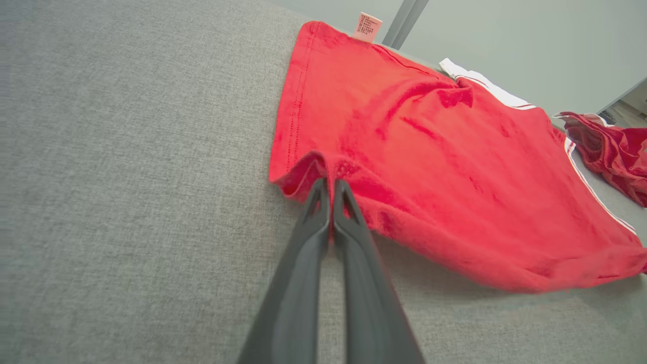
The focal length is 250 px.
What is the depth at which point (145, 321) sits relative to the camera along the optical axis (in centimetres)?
10.0

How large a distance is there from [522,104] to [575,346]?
1.050ft

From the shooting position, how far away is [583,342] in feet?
0.563

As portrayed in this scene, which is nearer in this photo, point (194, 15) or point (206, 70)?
point (206, 70)

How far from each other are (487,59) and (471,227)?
739mm

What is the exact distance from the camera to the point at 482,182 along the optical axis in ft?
0.719

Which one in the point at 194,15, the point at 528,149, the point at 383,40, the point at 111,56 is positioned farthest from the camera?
the point at 383,40

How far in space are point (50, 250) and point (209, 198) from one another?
2.68 inches

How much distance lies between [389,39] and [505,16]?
0.306 metres

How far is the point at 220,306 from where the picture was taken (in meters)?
0.111

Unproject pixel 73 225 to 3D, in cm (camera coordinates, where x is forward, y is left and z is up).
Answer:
(10.7, 11.3, -2.4)

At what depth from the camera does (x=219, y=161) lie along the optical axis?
5.80 inches

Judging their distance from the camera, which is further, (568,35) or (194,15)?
(568,35)

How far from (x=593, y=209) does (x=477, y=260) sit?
0.246 metres

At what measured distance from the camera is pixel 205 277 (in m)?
0.115

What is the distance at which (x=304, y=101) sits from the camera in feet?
0.646

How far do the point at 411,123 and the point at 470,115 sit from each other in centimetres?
10.0

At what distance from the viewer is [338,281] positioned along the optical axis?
0.135 m

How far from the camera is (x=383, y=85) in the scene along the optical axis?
24.9 cm

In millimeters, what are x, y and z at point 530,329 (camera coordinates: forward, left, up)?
(161, -143, -108)

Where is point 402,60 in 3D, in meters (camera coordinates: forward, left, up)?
(0.301, -0.098, 0.138)

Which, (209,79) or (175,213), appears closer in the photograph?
(175,213)

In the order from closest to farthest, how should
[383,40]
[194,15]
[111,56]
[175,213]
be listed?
[175,213]
[111,56]
[194,15]
[383,40]
